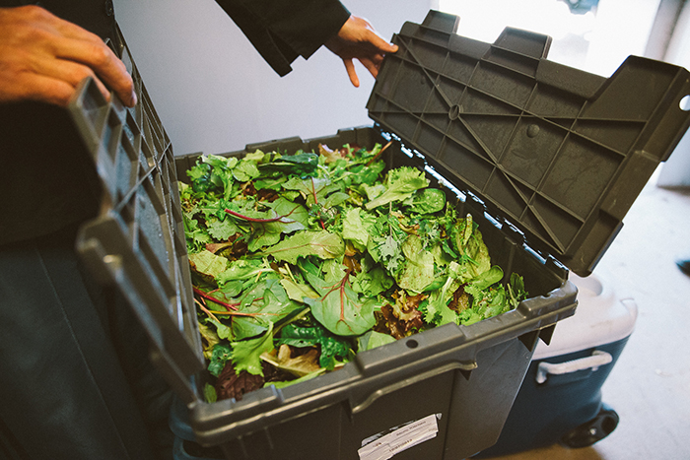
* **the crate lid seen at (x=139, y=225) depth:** 19.2 in
